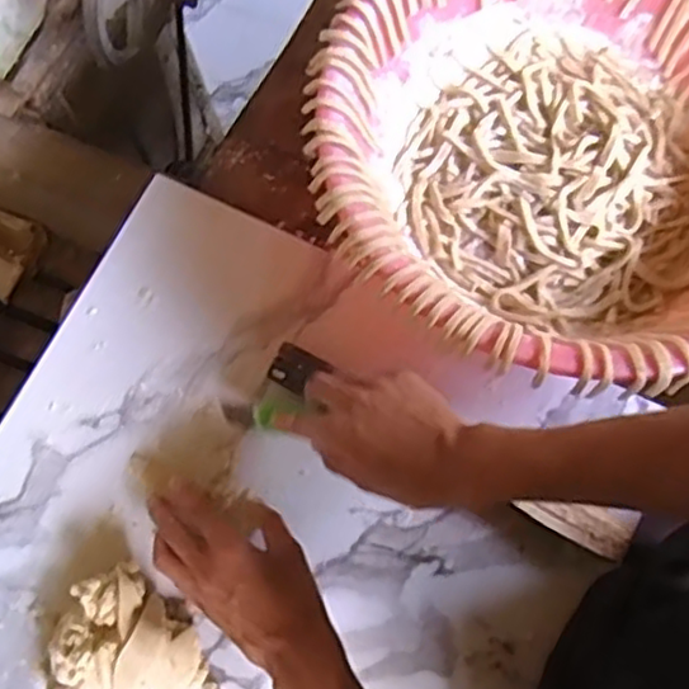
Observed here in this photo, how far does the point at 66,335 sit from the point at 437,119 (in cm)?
38.4

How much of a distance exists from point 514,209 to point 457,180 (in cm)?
5.8

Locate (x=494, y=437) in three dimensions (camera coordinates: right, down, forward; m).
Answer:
(0.095, 0.059, 0.509)

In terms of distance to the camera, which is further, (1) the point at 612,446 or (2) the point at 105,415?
(2) the point at 105,415

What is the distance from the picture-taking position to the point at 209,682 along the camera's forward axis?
0.591 m

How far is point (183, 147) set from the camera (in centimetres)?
135.8

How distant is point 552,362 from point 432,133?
0.274 meters

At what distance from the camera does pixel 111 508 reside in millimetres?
629

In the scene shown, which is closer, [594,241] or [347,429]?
[347,429]

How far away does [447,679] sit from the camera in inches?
23.44

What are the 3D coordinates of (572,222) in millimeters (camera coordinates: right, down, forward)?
(197, -105, 699)

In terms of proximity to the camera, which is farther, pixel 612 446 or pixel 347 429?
pixel 347 429

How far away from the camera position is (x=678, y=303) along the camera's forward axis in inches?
26.56

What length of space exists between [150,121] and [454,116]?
694mm

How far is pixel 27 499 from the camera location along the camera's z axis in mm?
630

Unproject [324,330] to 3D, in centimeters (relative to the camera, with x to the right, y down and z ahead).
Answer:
(-1.8, -1.2, 68.8)

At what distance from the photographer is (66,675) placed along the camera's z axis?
0.552 metres

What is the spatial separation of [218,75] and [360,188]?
4.110 feet

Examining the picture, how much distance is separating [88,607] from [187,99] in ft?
3.118

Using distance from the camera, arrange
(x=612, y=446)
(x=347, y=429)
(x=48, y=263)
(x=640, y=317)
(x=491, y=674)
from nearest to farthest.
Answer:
1. (x=612, y=446)
2. (x=347, y=429)
3. (x=491, y=674)
4. (x=640, y=317)
5. (x=48, y=263)

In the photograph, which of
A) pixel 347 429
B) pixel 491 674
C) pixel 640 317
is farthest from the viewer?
pixel 640 317

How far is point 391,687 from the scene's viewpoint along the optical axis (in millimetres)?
590

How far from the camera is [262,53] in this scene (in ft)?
5.789
